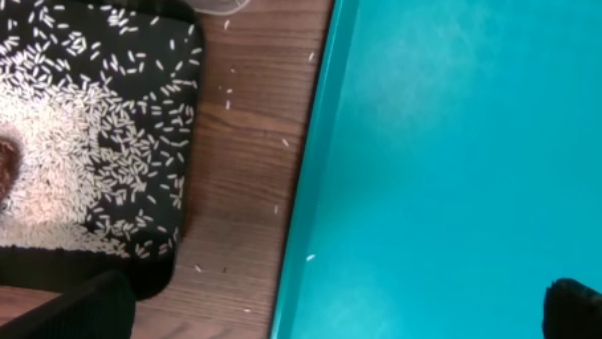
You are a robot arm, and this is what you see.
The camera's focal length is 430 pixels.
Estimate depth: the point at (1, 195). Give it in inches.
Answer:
Depth: 11.7 inches.
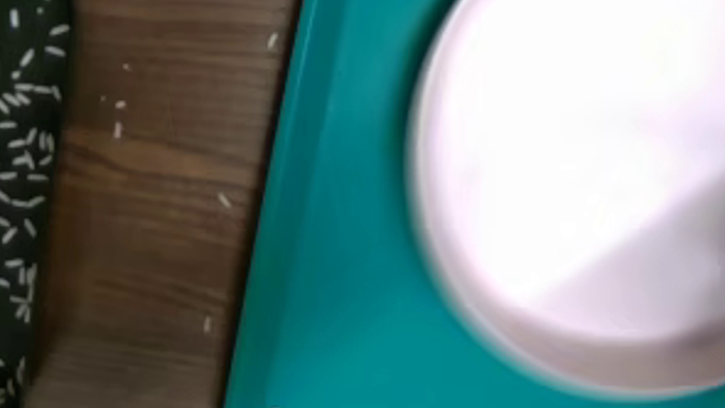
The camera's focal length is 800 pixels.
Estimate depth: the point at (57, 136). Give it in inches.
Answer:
Depth: 11.1 inches.
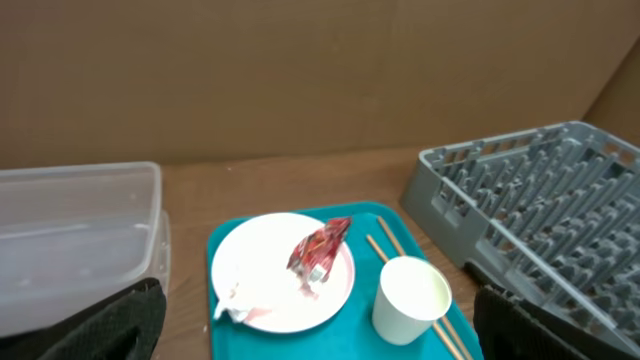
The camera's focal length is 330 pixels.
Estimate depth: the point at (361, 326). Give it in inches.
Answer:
Depth: 15.7 inches.
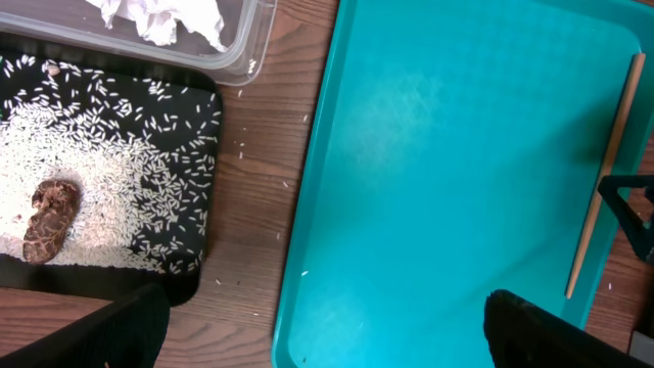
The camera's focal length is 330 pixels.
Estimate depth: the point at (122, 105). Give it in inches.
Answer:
Depth: 10.8 inches.
